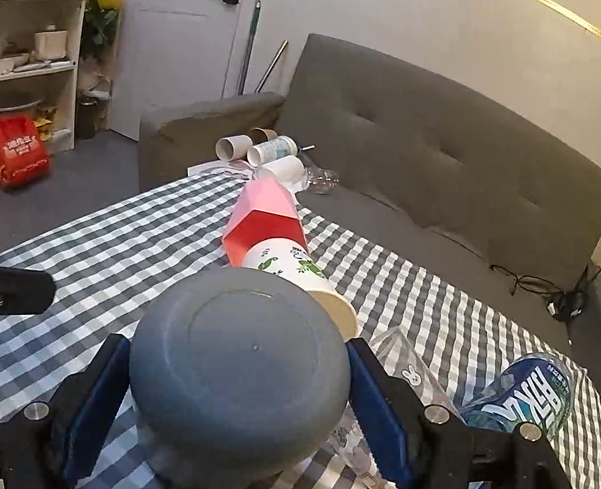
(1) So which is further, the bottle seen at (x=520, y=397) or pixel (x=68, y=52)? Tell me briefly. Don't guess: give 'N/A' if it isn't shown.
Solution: Pixel (x=68, y=52), by depth.
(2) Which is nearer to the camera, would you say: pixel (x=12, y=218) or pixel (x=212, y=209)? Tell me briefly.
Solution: Pixel (x=212, y=209) is nearer the lens.
